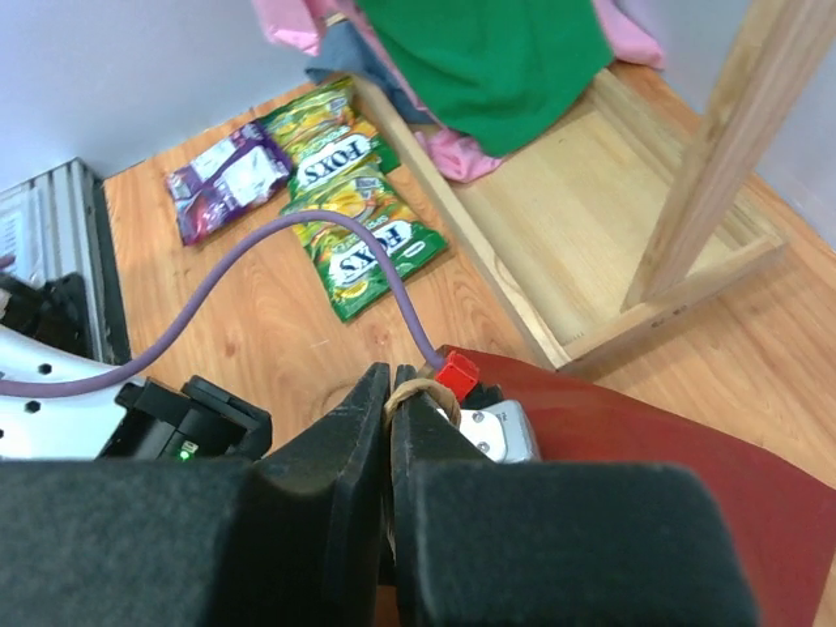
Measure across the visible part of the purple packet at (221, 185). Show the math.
Physical size ≈ 15.5 cm
Edges: (177, 215), (279, 147)
Size in pixels = sqrt((279 - 177)^2 + (215 - 147)^2) = 123 px
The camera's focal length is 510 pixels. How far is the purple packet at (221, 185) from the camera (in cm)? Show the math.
Depth = focal length * physical size / size in pixels = 510 * 15.5 / 123 = 64.3 cm
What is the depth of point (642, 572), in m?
0.029
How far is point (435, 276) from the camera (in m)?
0.551
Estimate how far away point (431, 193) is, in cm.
55.7
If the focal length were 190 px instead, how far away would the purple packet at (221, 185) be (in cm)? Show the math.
Depth = focal length * physical size / size in pixels = 190 * 15.5 / 123 = 23.9 cm
